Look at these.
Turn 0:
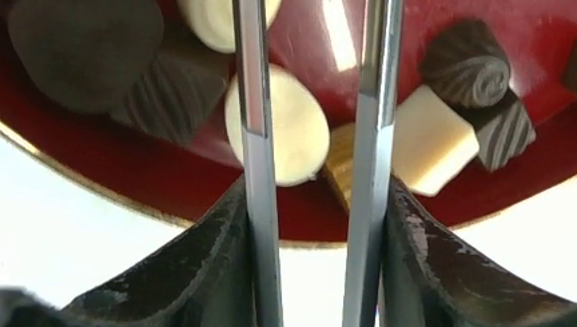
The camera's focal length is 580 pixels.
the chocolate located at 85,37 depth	5.1 inches
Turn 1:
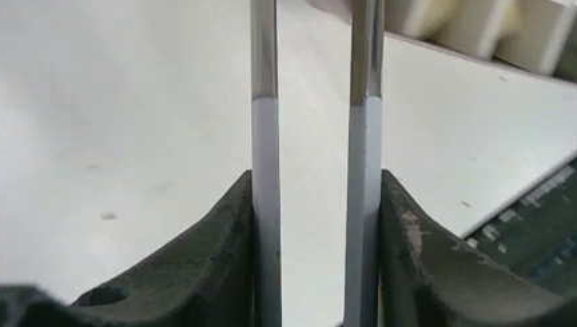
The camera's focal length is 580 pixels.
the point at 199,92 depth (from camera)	11.8 inches
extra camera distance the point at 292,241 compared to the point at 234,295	10.2 inches
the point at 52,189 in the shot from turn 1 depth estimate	11.5 inches
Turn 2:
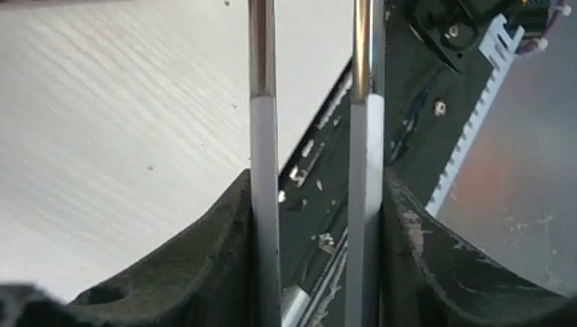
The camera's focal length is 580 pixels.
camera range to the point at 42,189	10.5 inches
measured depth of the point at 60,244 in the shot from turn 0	7.4 inches
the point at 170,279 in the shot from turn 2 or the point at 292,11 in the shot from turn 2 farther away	The point at 292,11 in the shot from turn 2
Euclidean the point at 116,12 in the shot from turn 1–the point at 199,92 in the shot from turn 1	2.2 inches
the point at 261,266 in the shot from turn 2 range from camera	4.4 inches
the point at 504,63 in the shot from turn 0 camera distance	6.9 inches
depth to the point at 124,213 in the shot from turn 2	11.5 inches
